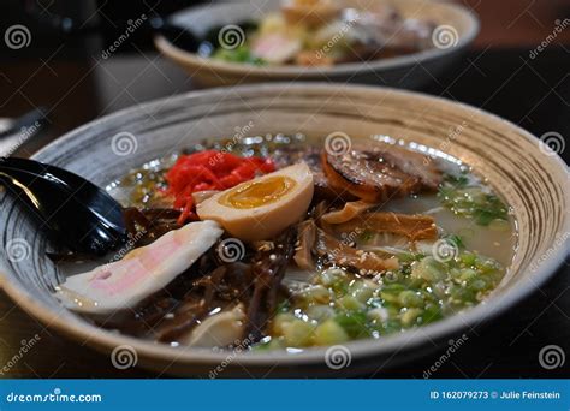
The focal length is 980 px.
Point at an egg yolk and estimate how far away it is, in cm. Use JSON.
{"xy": [257, 192], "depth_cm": 46.4}
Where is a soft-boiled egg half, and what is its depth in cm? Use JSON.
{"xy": [261, 203], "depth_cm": 45.3}
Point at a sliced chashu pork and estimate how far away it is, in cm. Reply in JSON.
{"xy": [380, 172], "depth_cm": 50.2}
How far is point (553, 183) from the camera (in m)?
0.446
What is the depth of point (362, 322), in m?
0.409
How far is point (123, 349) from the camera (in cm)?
37.1
